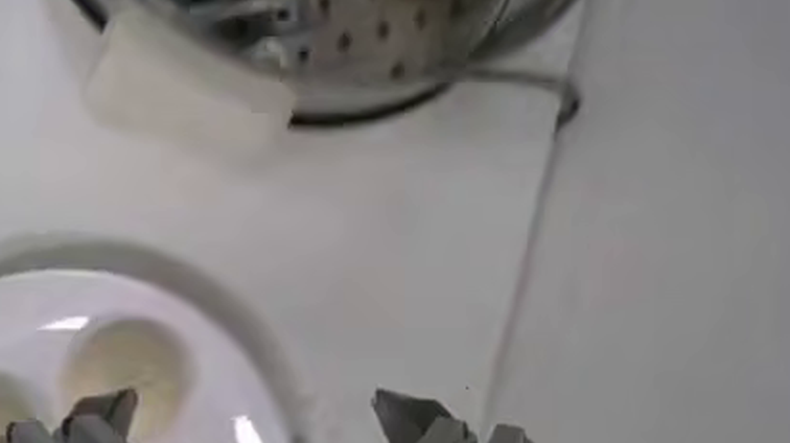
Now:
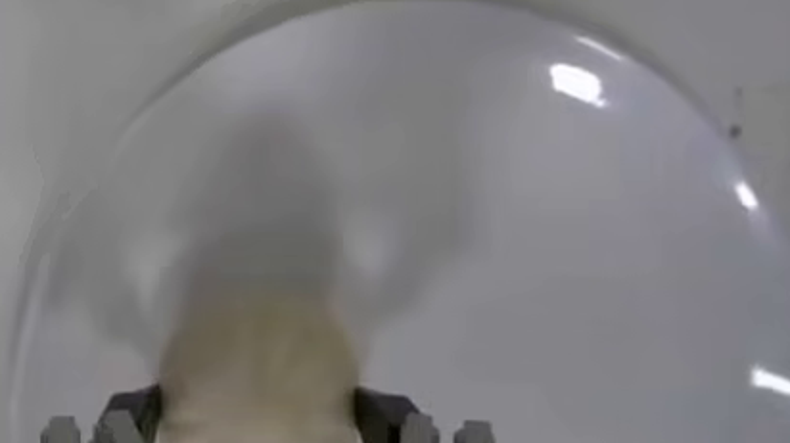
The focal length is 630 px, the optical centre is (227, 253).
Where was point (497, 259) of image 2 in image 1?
[180, 418]
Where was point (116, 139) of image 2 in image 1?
out of view
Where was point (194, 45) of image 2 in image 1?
[29, 239]
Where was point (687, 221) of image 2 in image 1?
[301, 421]
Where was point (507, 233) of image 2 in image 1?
[190, 403]
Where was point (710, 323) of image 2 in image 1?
out of view
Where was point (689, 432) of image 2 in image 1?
out of view
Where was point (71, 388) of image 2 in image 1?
out of view
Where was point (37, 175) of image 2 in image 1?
out of view
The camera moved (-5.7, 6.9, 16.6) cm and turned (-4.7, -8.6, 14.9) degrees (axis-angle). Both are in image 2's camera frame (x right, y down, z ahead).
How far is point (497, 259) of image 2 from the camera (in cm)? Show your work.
Match in image 1: (180, 418)
Lens distortion: small
Corrected for the turn = (180, 418) rotated by (4.7, 8.6, -14.9) degrees = (311, 359)
Shift in x = 311 - 497 = -186 px
Pixels from centre = 311 - 227 = 84 px
Depth = (focal length * move right - pixels from centre * move ahead) / shift = (630 * (-5.7) - 84 * 16.6) / (-186) = (-3591 - 1394.4) / (-186) = -4985.4 / (-186) = 26.8 cm
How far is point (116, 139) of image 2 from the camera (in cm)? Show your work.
Match in image 1: out of view, so can't triangulate
Depth by eye: about 25.8 cm
